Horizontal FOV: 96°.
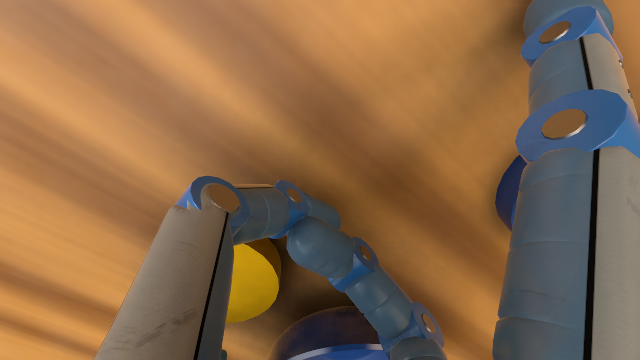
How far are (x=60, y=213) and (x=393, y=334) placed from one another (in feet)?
0.52

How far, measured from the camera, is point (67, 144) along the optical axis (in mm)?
120

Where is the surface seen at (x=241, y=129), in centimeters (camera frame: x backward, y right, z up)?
(-11.9, -3.2, 2.1)

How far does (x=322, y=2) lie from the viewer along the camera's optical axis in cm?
9.7

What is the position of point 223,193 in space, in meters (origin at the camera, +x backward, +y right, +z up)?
(-0.078, -0.026, -0.004)

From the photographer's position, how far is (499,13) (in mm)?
100

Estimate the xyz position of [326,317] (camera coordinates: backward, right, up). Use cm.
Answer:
(-15.0, 0.3, -7.1)

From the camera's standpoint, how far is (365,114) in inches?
4.60

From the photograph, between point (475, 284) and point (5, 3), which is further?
point (475, 284)

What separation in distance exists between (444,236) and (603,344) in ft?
0.40

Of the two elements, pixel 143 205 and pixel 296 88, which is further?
pixel 143 205

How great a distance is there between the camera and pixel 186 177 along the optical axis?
0.13 meters

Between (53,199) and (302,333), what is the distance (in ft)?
0.44

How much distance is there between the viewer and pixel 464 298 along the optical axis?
17.8 cm

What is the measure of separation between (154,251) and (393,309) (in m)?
0.08

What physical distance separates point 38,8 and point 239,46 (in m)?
0.07

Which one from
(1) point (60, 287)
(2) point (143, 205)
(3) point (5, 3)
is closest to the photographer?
(3) point (5, 3)

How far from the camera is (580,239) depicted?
0.04m

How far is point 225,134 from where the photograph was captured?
0.393 feet

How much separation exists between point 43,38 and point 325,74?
0.323 feet

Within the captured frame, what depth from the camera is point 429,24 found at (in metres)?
0.10

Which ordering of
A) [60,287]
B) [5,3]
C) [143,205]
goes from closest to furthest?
[5,3] < [143,205] < [60,287]

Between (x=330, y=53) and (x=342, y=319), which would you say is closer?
(x=330, y=53)
